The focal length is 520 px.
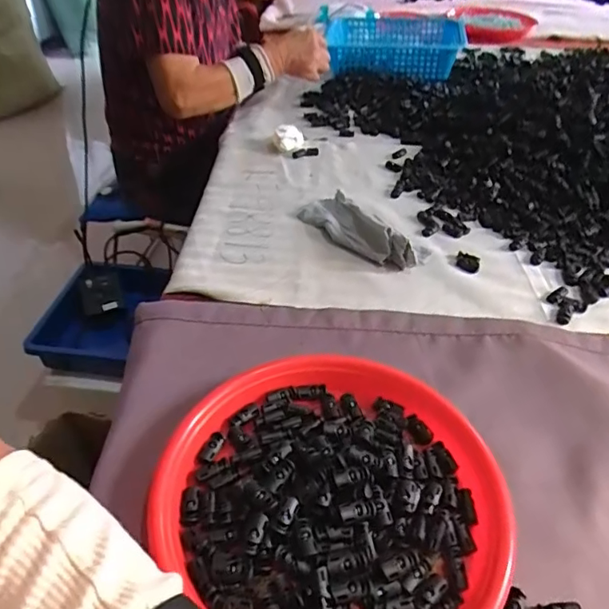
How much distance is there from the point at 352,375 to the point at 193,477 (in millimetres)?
163

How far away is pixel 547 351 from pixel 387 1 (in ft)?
5.536

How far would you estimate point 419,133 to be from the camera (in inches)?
35.63

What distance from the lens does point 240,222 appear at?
27.65 inches

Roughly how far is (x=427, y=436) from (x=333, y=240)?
1.000ft

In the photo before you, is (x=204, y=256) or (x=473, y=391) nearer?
(x=473, y=391)

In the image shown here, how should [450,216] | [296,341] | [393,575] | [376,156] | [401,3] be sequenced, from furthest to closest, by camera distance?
1. [401,3]
2. [376,156]
3. [450,216]
4. [296,341]
5. [393,575]

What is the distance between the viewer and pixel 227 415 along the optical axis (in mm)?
448

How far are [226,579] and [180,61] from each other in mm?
762

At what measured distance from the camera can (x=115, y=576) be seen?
9.83 inches

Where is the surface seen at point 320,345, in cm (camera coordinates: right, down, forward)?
(1.6, 4.3, 53.7)

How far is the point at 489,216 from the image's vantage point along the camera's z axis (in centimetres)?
71.1

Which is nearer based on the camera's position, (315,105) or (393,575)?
(393,575)

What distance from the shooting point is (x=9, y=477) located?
26.1 centimetres

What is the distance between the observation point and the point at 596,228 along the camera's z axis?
2.241 feet

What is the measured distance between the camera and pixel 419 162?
81.2cm

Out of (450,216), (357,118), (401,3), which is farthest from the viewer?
(401,3)

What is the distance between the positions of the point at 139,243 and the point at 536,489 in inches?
36.67

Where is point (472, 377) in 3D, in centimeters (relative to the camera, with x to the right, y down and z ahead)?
(16.1, 7.0, 49.6)

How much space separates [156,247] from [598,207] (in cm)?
84.4

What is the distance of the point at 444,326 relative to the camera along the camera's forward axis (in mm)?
541

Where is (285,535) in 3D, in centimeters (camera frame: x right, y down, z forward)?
(-1.3, 16.3, 36.7)

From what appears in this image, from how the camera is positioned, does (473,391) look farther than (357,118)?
No
